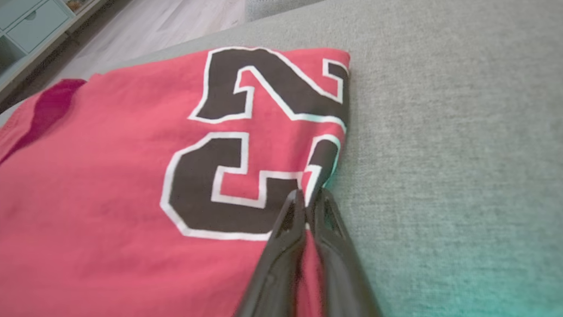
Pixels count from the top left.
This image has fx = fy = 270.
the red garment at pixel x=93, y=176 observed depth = 4.7 inches
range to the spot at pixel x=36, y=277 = 4.1 inches
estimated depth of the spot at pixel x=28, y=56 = 65.2 inches
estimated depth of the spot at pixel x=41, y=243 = 4.3 inches
